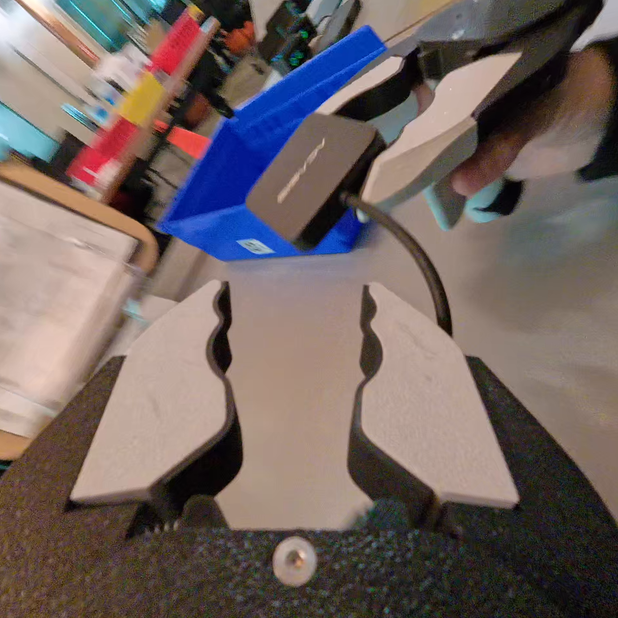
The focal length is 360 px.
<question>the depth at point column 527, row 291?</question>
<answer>24.3 centimeters</answer>
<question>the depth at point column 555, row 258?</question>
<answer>24.2 centimeters</answer>
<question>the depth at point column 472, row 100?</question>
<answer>15.0 centimeters</answer>
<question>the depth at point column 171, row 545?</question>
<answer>4.9 centimeters</answer>
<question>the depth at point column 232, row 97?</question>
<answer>432.5 centimeters</answer>
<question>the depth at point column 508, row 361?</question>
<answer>22.9 centimeters</answer>
